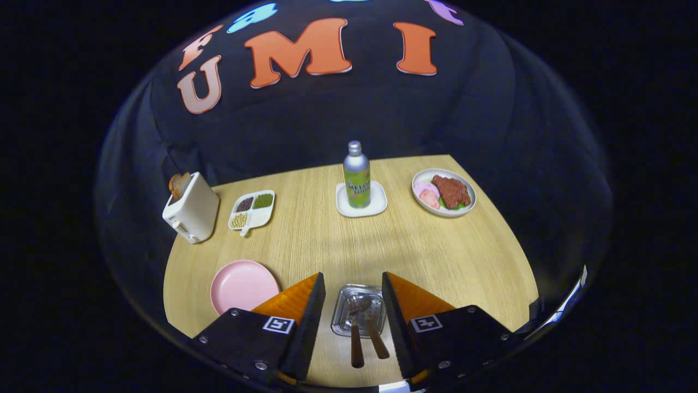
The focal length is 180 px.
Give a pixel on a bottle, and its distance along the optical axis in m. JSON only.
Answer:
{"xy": [356, 175], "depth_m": 0.381}

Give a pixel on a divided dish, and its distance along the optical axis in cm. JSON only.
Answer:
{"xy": [253, 210], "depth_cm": 49.5}

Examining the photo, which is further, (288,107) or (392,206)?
(288,107)

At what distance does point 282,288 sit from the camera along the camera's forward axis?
0.33m

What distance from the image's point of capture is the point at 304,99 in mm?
502

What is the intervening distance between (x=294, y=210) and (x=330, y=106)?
0.42 m

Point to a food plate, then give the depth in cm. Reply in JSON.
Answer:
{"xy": [444, 192], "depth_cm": 45.1}

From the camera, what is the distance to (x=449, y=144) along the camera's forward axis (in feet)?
2.13

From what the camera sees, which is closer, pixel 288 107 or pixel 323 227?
pixel 323 227

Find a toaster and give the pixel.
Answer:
(191,210)

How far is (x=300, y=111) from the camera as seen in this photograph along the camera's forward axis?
1.768ft

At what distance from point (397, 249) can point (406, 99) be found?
555 mm

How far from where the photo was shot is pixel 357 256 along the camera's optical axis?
0.38m

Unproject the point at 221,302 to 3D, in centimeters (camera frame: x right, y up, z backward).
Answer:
(-32.0, -27.4, -27.1)

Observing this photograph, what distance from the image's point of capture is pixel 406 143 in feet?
2.15

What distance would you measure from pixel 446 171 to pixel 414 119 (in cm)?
25.6

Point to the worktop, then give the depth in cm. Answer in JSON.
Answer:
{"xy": [463, 251], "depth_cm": 34.2}

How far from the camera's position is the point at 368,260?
36.5cm

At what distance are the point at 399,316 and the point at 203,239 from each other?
0.61 m

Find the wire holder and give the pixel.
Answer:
(342,316)

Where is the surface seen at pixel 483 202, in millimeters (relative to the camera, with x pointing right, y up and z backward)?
(388, 5, -434)

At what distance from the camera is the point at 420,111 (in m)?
0.54

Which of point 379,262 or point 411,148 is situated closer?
point 379,262
